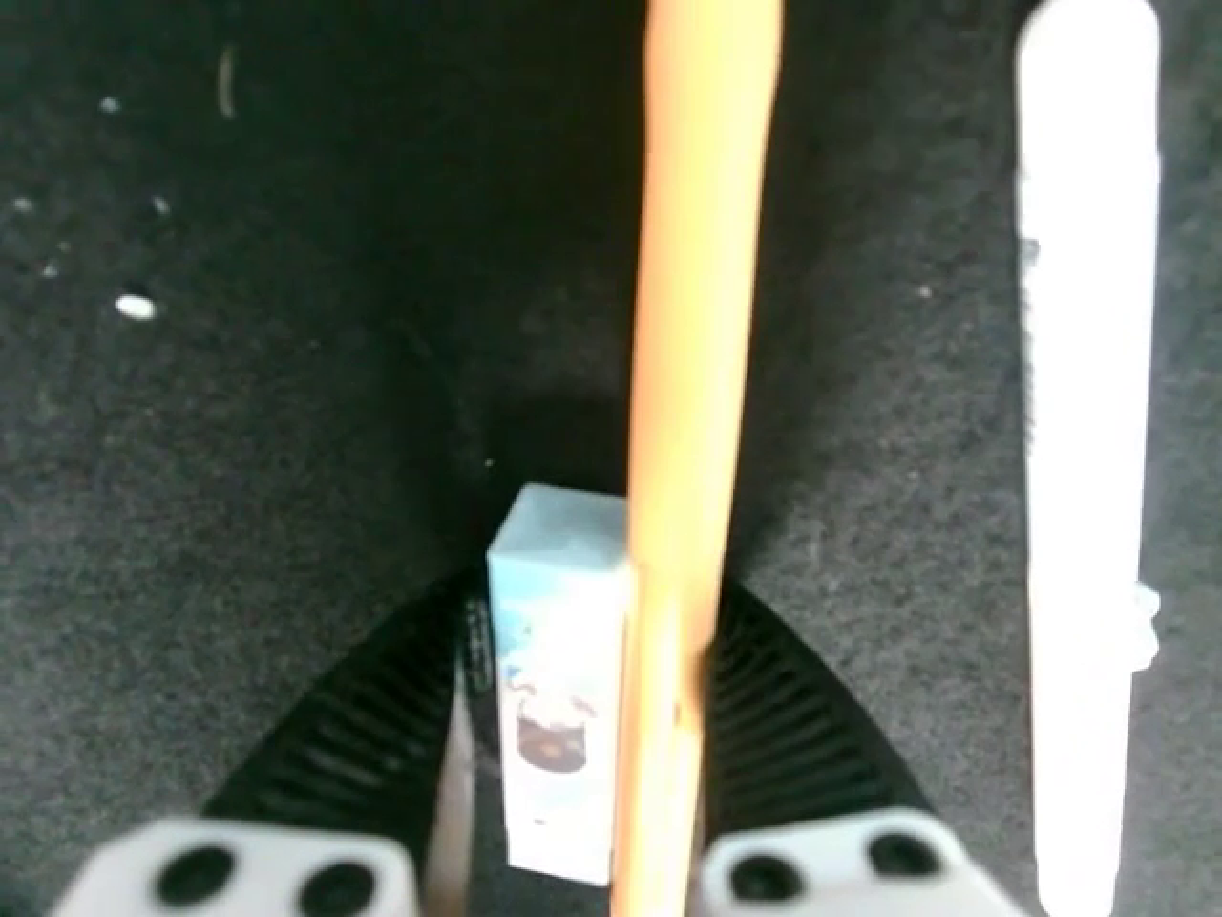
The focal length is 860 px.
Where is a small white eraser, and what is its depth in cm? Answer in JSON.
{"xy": [558, 554], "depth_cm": 11.2}
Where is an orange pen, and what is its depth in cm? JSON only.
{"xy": [711, 48], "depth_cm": 7.7}
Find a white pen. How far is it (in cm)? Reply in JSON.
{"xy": [1089, 52], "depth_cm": 9.4}
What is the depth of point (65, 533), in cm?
13.8
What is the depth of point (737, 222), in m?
0.085
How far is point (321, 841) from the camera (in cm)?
7.8
